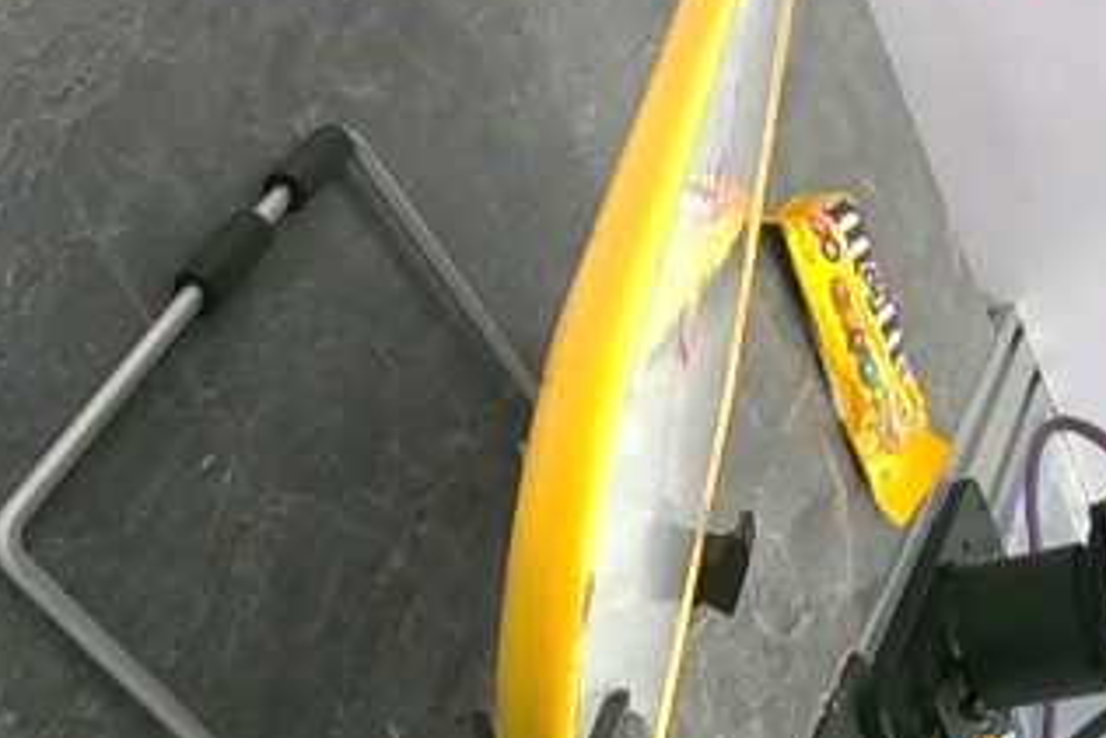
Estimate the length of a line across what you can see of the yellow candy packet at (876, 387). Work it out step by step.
Physical size ~ 13.9 cm
Edges: (805, 197), (920, 502)
Apparent size = sqrt((920 - 805)**2 + (502 - 197)**2) = 326 px
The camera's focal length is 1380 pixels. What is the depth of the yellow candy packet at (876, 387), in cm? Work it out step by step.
Depth = focal length * physical size / apparent size = 1380 * 13.9 / 326 = 58.8 cm
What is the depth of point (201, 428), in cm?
27.8
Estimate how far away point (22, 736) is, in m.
0.231
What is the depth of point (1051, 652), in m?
0.545
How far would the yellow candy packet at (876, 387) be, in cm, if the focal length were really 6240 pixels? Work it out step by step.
Depth = focal length * physical size / apparent size = 6240 * 13.9 / 326 = 266.1 cm
